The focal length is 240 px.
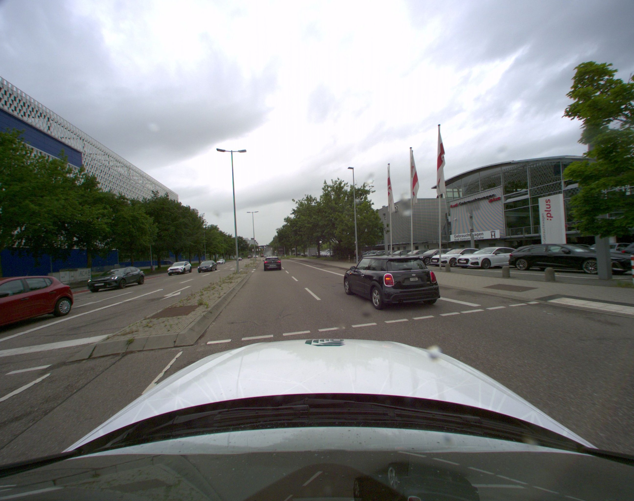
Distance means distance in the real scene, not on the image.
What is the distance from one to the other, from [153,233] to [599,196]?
49.9 m

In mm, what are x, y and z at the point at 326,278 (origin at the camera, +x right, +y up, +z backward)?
(345, -1814, -14857)

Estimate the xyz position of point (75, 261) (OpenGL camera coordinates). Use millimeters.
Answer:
(-47496, -2414, -45737)

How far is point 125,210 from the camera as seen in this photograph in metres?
31.9

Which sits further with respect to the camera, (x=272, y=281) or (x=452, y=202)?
(x=452, y=202)

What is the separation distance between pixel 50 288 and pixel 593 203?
690 inches

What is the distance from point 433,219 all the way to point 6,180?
58038mm

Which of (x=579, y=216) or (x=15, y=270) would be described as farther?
(x=15, y=270)

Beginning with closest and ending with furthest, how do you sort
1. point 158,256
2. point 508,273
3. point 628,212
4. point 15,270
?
point 628,212 < point 508,273 < point 15,270 < point 158,256

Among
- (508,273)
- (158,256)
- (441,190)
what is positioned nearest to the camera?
(508,273)

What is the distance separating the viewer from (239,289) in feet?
36.4

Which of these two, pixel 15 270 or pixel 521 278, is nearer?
pixel 521 278

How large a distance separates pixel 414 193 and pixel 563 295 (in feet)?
39.7

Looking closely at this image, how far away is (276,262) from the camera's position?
74.8 feet

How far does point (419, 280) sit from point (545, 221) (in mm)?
15592

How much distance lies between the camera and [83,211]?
25095 millimetres

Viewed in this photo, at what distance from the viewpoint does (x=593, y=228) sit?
24.6 feet

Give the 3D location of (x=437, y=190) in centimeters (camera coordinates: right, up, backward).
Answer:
(722, 359, -1472)

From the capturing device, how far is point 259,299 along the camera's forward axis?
27.4ft

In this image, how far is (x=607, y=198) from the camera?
725cm

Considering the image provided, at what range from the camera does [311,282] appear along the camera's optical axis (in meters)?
12.9

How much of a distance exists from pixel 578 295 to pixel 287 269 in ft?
70.1

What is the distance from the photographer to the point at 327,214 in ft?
113
